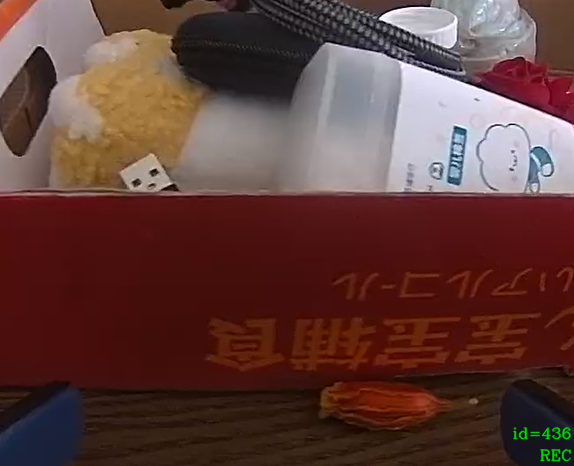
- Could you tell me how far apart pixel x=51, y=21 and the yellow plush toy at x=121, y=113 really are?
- Approx. 10.8 centimeters.
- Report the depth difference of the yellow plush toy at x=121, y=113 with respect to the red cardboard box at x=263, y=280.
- Approx. 4.9 centimeters.
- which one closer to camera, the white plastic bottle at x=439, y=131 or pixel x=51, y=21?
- The white plastic bottle at x=439, y=131.
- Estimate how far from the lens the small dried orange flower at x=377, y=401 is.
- Approx. 16.8 centimeters.
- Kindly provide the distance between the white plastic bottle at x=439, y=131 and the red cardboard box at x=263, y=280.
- Approx. 5.8 centimeters.
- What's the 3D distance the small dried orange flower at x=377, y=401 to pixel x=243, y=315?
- Approx. 4.4 centimeters.
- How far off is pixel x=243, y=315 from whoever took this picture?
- Approx. 15.6 centimeters.
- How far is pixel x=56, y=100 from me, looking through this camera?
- Approx. 20.3 centimeters.
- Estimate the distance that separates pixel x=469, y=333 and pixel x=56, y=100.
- Approx. 14.6 centimeters.
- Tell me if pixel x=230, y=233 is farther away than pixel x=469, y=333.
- No.
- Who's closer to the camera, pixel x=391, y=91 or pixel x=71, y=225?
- Pixel x=71, y=225.
